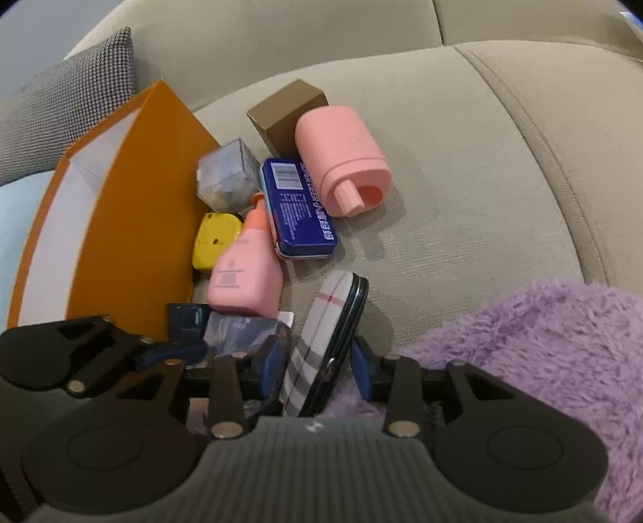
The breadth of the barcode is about 1.9 cm.
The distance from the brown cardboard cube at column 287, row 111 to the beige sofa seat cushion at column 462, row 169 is 14.8 cm.
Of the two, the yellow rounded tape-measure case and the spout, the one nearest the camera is the spout.
